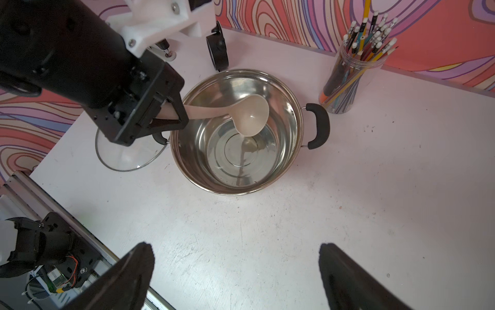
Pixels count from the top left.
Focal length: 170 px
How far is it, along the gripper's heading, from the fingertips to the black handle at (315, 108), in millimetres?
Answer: 265 mm
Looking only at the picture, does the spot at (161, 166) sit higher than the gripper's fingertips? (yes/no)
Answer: yes
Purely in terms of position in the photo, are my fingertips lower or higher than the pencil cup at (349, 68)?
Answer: lower
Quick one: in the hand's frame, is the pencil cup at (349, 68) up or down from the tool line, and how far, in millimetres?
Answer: 78 mm up
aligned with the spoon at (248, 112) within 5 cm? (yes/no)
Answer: yes
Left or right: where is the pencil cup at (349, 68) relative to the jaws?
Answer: right
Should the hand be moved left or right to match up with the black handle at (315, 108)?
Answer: right
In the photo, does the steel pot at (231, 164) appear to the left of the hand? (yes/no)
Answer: yes
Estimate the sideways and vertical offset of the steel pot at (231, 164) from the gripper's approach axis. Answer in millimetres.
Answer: 24 mm left / 131 mm down
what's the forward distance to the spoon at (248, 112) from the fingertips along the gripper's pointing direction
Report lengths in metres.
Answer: 0.342 m
